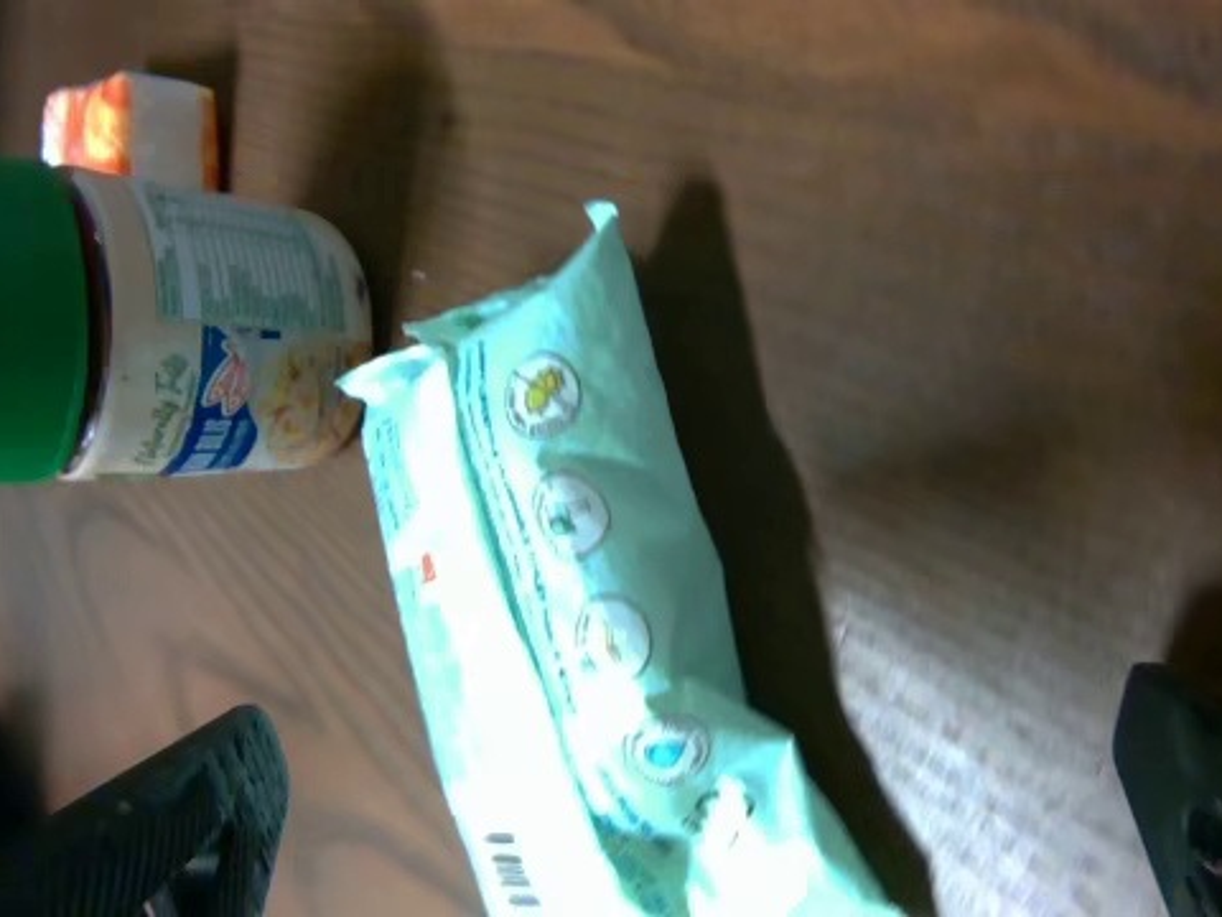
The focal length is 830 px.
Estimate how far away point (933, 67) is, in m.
0.115
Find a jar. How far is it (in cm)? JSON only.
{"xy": [120, 327], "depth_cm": 15.6}
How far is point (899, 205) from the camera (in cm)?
11.8
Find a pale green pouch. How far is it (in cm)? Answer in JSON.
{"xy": [637, 803], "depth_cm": 12.0}
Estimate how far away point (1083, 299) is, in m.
0.104
